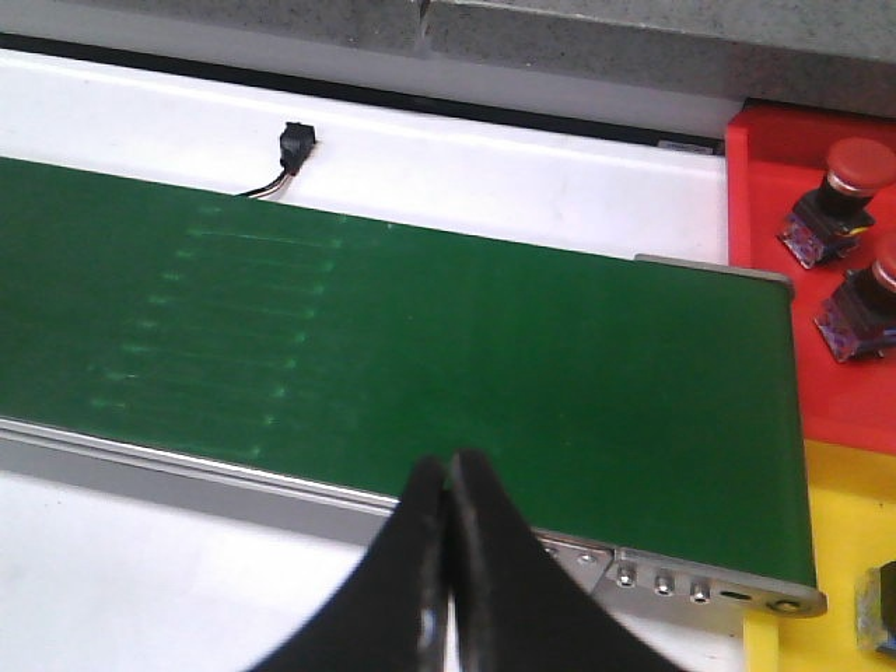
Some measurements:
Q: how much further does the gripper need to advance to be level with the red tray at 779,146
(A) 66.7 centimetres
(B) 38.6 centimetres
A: B
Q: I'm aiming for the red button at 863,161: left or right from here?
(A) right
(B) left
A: A
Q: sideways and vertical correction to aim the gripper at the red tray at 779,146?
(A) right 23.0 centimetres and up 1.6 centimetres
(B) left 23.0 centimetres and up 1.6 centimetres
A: A
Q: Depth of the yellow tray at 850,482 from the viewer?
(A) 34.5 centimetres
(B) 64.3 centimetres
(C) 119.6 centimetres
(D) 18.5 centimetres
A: A
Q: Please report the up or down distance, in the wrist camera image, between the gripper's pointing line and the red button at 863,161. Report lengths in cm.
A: up 1.9 centimetres
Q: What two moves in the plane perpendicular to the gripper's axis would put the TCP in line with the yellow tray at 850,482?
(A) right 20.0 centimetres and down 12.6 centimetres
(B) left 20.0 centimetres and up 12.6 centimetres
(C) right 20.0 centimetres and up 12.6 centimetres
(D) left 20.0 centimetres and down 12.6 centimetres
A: A
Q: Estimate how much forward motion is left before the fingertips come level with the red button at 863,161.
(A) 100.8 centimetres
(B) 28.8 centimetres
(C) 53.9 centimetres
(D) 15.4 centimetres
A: B
